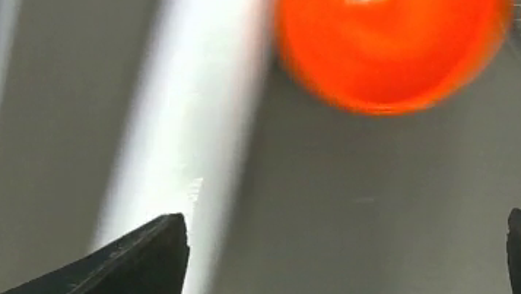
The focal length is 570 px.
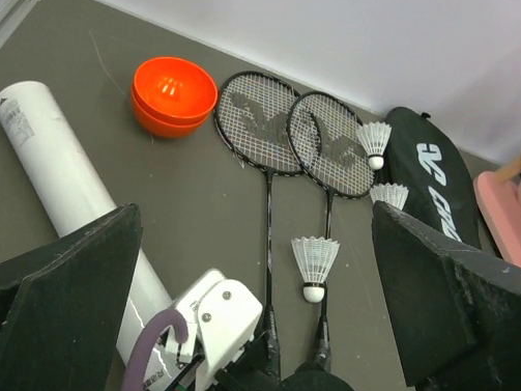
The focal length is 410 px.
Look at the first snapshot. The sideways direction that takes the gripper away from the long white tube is right.
